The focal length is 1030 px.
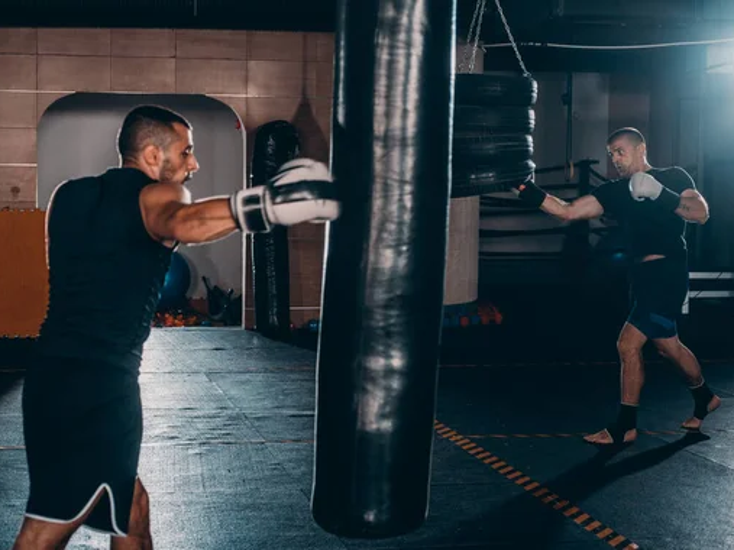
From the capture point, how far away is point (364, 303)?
364 centimetres

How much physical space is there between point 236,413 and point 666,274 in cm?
357

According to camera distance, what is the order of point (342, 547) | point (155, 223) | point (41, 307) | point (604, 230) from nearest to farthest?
point (155, 223)
point (342, 547)
point (41, 307)
point (604, 230)

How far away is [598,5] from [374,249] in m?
15.1

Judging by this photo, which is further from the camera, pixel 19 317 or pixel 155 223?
pixel 19 317

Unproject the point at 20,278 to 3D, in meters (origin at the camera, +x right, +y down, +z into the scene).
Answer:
(-4.44, 0.05, 13.09)

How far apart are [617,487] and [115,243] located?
3828mm

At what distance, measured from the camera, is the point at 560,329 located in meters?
14.7

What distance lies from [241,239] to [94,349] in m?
14.3

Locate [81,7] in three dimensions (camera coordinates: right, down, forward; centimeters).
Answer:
(-390, -365, 1396)

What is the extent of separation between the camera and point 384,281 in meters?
3.61

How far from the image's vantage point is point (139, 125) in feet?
11.7

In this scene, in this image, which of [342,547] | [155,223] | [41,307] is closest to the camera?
[155,223]

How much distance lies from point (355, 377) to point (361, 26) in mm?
1244

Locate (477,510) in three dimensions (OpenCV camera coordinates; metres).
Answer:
(0.60, 1.27, 5.57)

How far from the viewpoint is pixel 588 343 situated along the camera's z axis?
13214 millimetres

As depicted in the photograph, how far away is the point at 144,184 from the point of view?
3449mm

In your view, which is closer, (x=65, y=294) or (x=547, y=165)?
(x=65, y=294)

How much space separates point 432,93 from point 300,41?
11.6m

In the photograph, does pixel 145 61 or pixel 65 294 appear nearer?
pixel 65 294

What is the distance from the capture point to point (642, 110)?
70.5ft

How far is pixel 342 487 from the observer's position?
373 centimetres

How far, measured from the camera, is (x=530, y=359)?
1180 cm
